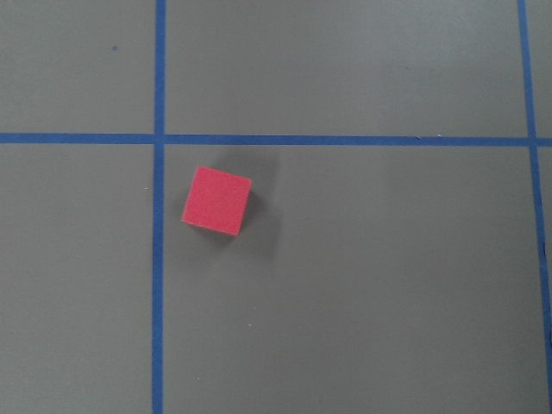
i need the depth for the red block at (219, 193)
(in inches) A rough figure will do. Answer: Approximately 14 inches.
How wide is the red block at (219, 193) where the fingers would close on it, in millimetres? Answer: Looks like 50 millimetres.
